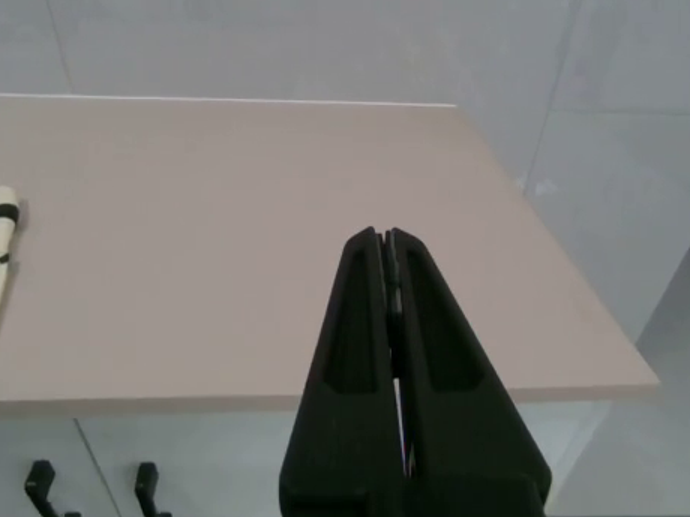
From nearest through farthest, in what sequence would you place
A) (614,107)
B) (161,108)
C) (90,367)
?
(90,367) → (161,108) → (614,107)

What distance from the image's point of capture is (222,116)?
0.613 meters

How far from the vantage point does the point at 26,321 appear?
1.159 ft

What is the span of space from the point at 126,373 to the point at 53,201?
228 millimetres

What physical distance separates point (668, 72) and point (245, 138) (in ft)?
2.413

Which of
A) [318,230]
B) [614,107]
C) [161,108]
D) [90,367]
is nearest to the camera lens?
[90,367]

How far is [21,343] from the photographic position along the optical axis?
1.114 feet

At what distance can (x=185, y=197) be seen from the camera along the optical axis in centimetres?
47.5

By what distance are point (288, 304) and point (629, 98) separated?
0.782 metres

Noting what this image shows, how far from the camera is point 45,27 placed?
2.368ft

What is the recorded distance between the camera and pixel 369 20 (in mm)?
738

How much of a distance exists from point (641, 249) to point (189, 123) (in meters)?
0.992

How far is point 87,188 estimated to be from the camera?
480 millimetres

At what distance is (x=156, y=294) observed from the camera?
1.240 feet

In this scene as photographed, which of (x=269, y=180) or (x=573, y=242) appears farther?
(x=573, y=242)

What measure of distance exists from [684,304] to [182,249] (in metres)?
1.582

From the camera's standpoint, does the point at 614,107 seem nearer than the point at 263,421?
No

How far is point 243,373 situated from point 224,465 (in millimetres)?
131

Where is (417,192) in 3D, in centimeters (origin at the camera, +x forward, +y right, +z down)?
(50.6, 7.6, -6.7)

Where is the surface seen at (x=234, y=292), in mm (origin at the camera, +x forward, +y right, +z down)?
(384, -86, 28)

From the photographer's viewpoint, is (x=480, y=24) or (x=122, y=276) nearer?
(x=122, y=276)

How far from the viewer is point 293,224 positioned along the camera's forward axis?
452mm

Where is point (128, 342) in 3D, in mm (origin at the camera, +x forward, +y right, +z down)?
(344, -152, 60)
